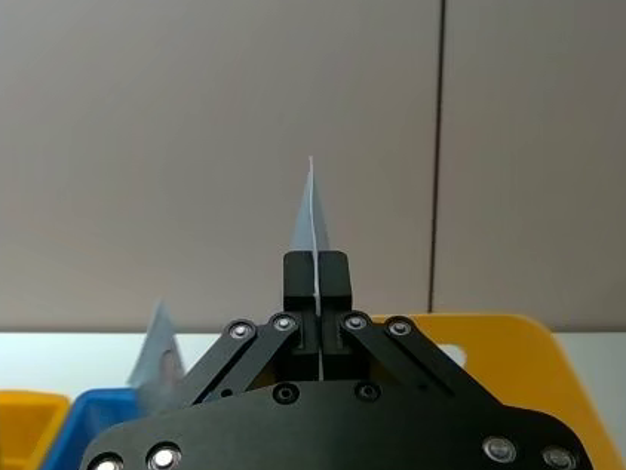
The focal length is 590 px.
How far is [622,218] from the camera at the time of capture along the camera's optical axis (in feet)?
1.881

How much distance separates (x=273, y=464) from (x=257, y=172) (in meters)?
0.463

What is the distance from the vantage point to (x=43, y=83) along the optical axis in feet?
1.682

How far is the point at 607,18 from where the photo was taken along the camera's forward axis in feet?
1.568

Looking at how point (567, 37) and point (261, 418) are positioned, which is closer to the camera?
point (261, 418)

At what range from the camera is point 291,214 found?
57.9 centimetres

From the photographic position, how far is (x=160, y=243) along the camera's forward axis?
23.61 inches

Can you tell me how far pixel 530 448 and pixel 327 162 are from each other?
45.4 centimetres

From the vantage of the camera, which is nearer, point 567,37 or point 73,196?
point 567,37

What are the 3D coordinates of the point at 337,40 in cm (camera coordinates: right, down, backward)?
(2.1, -16.7, -49.1)

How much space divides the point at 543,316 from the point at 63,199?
20.29 inches

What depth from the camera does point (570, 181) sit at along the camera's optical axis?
555 millimetres

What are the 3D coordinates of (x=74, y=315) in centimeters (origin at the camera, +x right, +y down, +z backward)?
(-26.7, 8.9, -64.9)

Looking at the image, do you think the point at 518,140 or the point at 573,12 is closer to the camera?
the point at 573,12

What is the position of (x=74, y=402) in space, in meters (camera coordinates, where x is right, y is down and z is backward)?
(-0.191, 0.134, -0.469)

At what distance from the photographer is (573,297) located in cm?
62.3

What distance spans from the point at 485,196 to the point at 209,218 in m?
0.271

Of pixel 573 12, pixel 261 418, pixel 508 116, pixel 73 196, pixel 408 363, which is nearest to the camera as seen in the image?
pixel 261 418

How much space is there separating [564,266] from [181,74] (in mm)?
422

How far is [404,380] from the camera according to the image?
5.44 inches

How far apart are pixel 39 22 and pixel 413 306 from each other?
0.457 meters

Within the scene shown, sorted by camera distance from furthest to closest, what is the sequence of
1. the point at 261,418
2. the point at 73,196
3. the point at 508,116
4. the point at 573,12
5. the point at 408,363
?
the point at 73,196, the point at 508,116, the point at 573,12, the point at 408,363, the point at 261,418

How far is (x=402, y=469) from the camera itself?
105 millimetres
